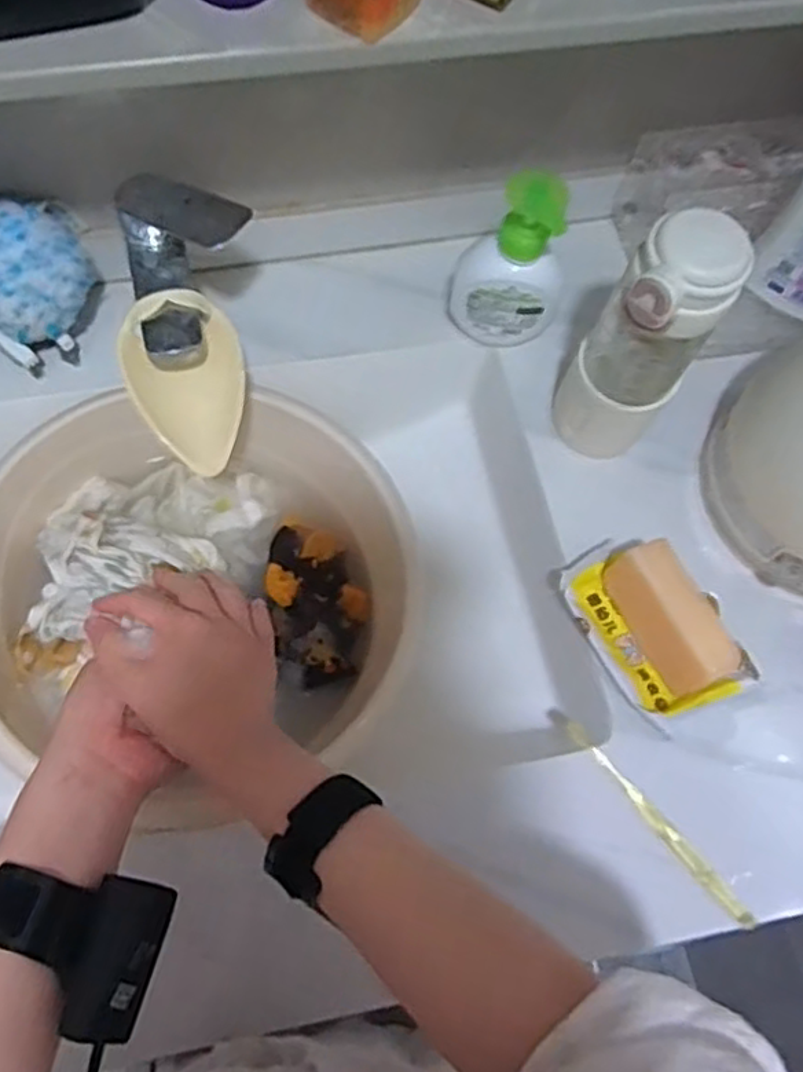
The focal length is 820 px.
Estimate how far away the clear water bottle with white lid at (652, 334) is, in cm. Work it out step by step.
Opposite edges: (728, 214), (572, 450)
True span across the line of sight ≈ 19.8 cm
Span in the image = sqrt((728 - 572)^2 + (450 - 214)^2) = 283 px
Depth = focal length * true span / span in the image = 820 * 19.8 / 283 = 57.4 cm
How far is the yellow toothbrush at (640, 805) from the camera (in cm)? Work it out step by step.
Opposite edges: (555, 709), (751, 928)
True span across the line of sight ≈ 20.4 cm
Span in the image = sqrt((751 - 555)^2 + (928 - 709)^2) = 294 px
Depth = focal length * true span / span in the image = 820 * 20.4 / 294 = 56.9 cm
